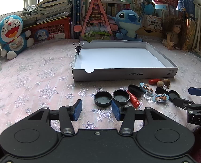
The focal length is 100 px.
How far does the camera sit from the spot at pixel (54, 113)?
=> Around 9.2 centimeters.
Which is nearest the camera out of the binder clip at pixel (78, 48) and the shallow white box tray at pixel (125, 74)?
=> The shallow white box tray.
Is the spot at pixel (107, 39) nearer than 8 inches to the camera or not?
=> No.
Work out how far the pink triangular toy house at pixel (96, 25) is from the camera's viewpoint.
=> Around 44.4 centimeters.
